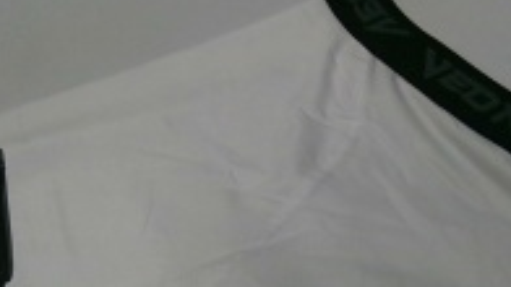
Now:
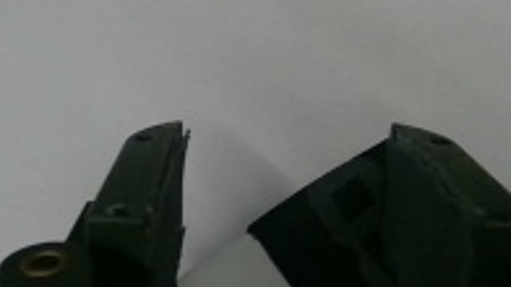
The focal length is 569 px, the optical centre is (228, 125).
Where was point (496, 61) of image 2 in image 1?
out of view
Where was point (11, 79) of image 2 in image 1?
out of view
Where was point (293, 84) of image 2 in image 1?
out of view
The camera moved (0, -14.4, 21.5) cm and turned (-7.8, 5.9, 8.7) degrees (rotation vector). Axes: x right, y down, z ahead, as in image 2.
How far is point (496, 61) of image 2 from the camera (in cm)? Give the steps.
Same point in image 1: out of view, so can't triangulate
Depth by eye: about 13.1 cm
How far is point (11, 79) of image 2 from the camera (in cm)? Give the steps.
Same point in image 1: out of view, so can't triangulate
Depth by eye: about 14.6 cm
